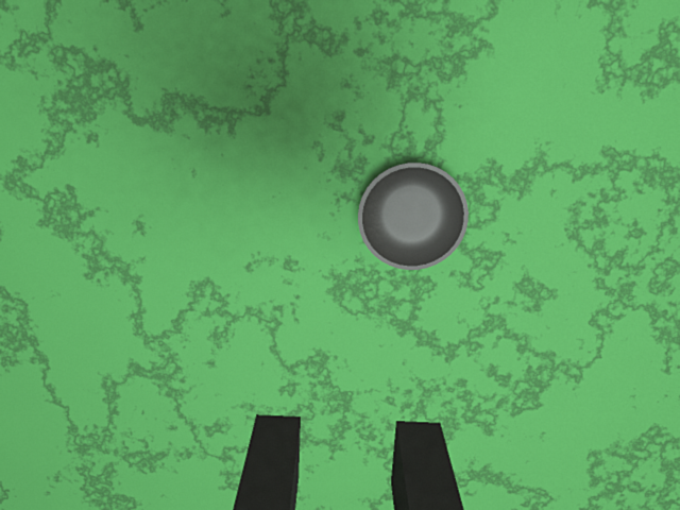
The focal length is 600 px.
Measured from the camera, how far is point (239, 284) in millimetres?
464

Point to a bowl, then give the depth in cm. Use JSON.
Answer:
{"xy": [412, 216], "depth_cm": 44.0}

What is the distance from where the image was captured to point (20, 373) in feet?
1.616

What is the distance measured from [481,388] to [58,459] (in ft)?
1.201

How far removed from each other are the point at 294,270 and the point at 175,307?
0.328ft

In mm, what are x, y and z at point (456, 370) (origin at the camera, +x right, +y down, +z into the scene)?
(94, 93, 481)

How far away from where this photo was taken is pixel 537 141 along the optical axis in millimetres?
426

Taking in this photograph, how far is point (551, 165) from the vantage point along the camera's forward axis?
430 millimetres

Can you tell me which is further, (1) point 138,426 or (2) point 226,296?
(1) point 138,426

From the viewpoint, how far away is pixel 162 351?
48.3 cm

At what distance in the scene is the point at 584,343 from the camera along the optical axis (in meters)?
0.471

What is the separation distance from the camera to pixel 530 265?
0.453 metres

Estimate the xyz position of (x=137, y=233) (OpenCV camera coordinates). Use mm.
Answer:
(-154, -17, 454)

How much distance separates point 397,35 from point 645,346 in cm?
30.6

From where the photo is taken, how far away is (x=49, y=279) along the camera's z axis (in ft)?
1.533

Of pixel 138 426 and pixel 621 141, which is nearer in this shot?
pixel 621 141

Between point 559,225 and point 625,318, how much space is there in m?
0.094

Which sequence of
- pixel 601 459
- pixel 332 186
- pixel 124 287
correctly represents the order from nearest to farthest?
pixel 332 186 < pixel 124 287 < pixel 601 459
